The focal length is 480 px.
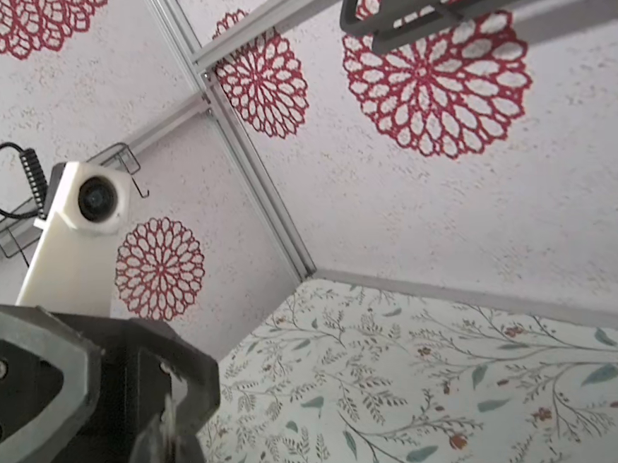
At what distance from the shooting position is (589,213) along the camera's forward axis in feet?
1.86

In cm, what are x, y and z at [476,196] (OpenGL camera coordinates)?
(18.3, 4.3, -63.9)

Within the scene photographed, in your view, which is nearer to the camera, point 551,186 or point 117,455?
point 117,455

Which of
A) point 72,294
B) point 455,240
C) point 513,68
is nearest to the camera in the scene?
point 72,294

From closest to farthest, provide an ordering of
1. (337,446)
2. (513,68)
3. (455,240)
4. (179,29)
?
(513,68), (337,446), (455,240), (179,29)

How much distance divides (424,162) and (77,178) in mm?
511

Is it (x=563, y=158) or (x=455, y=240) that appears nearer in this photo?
(x=563, y=158)

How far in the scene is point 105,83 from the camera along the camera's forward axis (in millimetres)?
721

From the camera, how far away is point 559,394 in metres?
0.53

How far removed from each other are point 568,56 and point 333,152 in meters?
0.32

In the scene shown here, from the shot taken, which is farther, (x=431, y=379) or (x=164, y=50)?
(x=164, y=50)

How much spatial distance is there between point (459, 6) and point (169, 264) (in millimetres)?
582

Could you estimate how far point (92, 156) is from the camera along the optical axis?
2.341 ft

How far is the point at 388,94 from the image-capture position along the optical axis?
627mm

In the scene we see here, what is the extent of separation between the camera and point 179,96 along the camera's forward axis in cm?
81.0

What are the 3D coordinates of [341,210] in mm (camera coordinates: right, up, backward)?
(42, 35, -816)

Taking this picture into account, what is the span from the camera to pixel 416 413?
56.6cm

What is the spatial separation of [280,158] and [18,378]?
2.328 feet

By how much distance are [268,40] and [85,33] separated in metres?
0.30

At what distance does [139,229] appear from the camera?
771mm

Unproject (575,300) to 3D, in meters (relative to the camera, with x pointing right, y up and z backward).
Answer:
(0.274, -0.066, -0.634)

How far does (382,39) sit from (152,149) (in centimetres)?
46.0

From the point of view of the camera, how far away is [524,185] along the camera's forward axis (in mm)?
592
